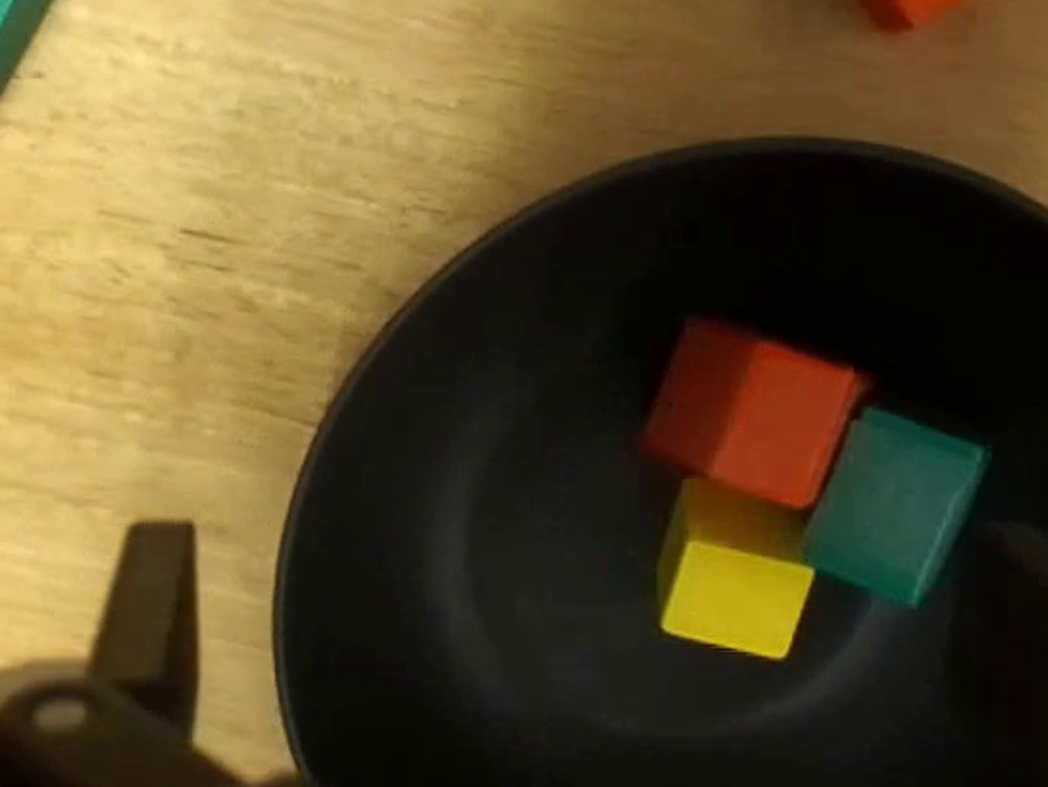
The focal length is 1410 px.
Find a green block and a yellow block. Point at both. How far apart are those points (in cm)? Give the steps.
Green block: pixel (898, 507), depth: about 27.0 cm
Yellow block: pixel (735, 574), depth: about 28.5 cm
Gap in the image plane: about 3.1 cm
Depth gap = 28.5 - 27.0 = 1.5 cm
Distance = sqrt(gap in the image plane^2 + depth gap^2) = sqrt(3.1^2 + 1.5^2) = 3.4 cm
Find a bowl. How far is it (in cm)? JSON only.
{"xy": [485, 391], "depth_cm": 29.9}
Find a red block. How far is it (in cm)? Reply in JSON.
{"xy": [756, 414], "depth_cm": 26.8}
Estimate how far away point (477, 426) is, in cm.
30.3
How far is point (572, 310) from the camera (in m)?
0.29
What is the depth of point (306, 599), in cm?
26.4
